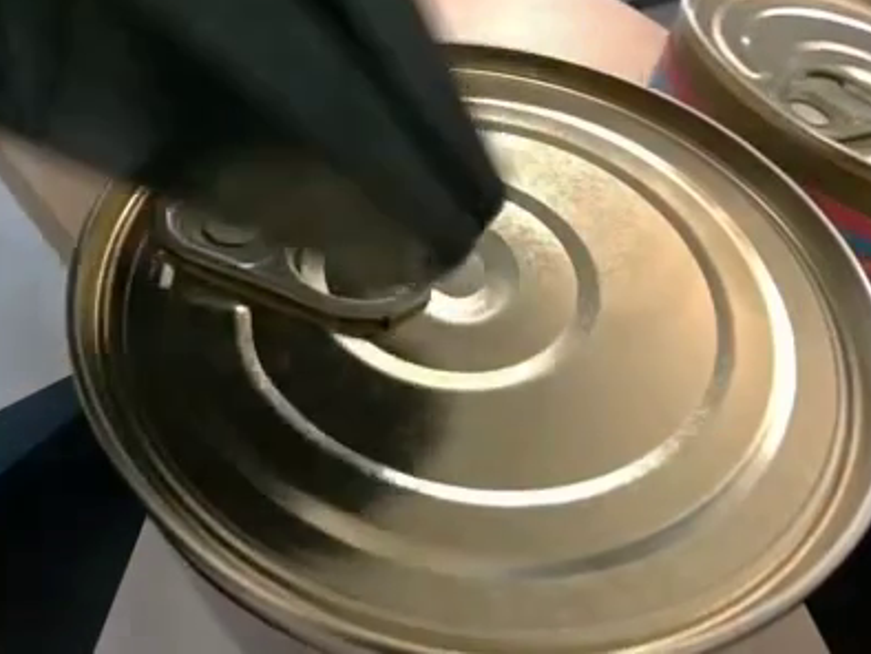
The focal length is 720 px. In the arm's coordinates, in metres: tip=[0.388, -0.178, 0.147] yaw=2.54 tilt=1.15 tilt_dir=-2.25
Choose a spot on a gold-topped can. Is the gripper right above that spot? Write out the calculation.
Gold-topped can: at (529, 367)
Going straight down, the gripper lands at: (463, 378)
Gap right in the image ≈ 0.000 m
Gap up in the image ≈ -0.017 m
Image right, in the arm's axes = (cos(yaw), sin(yaw)) = (cos(2.54), sin(2.54)) = (-0.824, 0.566)
Image up, in the arm's axes = (-sin(yaw), cos(yaw)) = (-0.566, -0.824)
Move = gap right × image right + gap up × image up = 0.000 × (-0.824, 0.566) + (-0.017) × (-0.566, -0.824) = (0.010, 0.014) m
New position = tip + move = (0.388, -0.178) + (0.010, 0.014) = (0.398, -0.164) m
Length of the move = √(0.010² + 0.014²) = 0.017 m
Lined up (within 0.02 m)? 0.017 < 0.02, so yes
